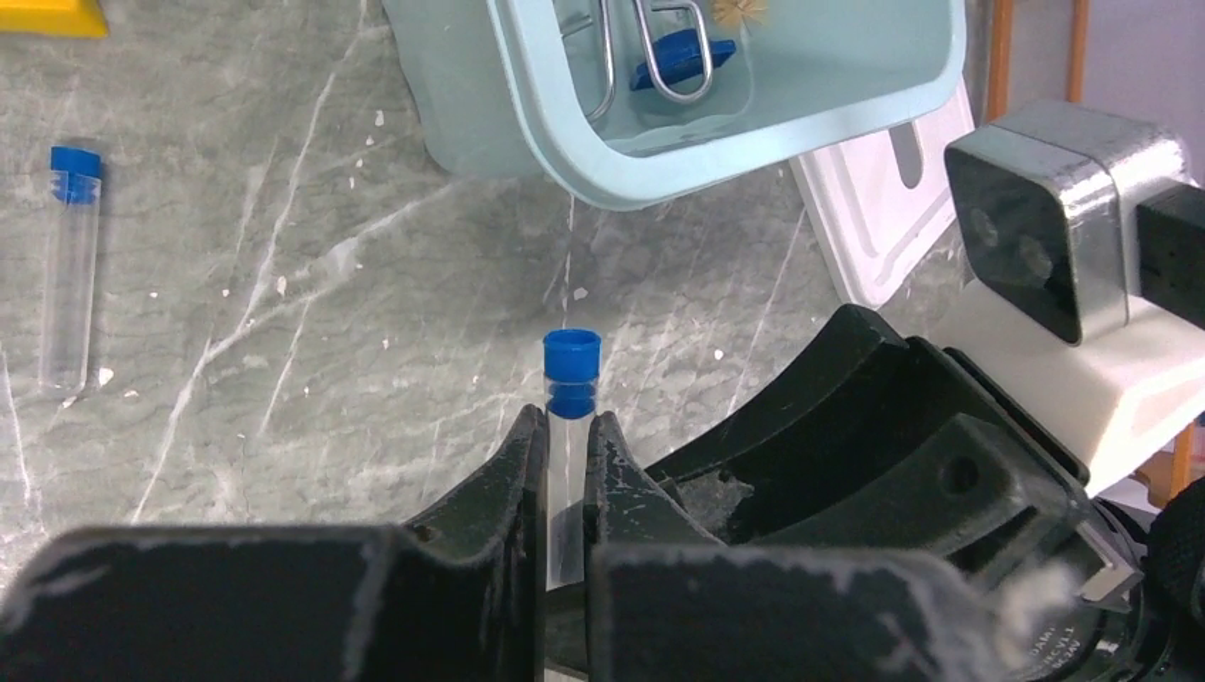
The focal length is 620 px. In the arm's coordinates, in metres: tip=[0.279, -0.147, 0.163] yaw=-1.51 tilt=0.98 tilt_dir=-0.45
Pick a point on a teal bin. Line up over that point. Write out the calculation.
Teal bin: pixel (843, 67)
Where the gripper would land: (383, 360)
Offset right in the picture ≈ 0.184 m
Offset up in the picture ≈ 0.137 m
Picture right, in the arm's axes = (cos(yaw), sin(yaw)) = (cos(-1.51), sin(-1.51)) = (0.061, -0.998)
Picture up, in the arm's axes = (-sin(yaw), cos(yaw)) = (0.998, 0.061)
Move = offset right × picture right + offset up × picture up = 0.184 × (0.061, -0.998) + 0.137 × (0.998, 0.061) = (0.148, -0.175) m
Target = tip + move = (0.279, -0.147) + (0.148, -0.175) = (0.427, -0.322) m
Distance to move = √(0.148² + (-0.175)²) = 0.229 m
Lined up already (within 0.02 m)? 0.229 ≥ 0.02, so no
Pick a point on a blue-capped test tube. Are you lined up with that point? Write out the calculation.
Blue-capped test tube: pixel (73, 162)
Where the gripper would land: (383, 360)
Offset right in the picture ≈ -0.103 m
Offset up in the picture ≈ 0.071 m
Picture right, in the arm's axes = (cos(yaw), sin(yaw)) = (cos(-1.51), sin(-1.51)) = (0.061, -0.998)
Picture up, in the arm's axes = (-sin(yaw), cos(yaw)) = (0.998, 0.061)
Move = offset right × picture right + offset up × picture up = -0.103 × (0.061, -0.998) + 0.071 × (0.998, 0.061) = (0.065, 0.107) m
Target = tip + move = (0.279, -0.147) + (0.065, 0.107) = (0.344, -0.040) m
Distance to move = √(0.065² + 0.107²) = 0.125 m
Lined up (within 0.02 m)? 0.125 ≥ 0.02, so no
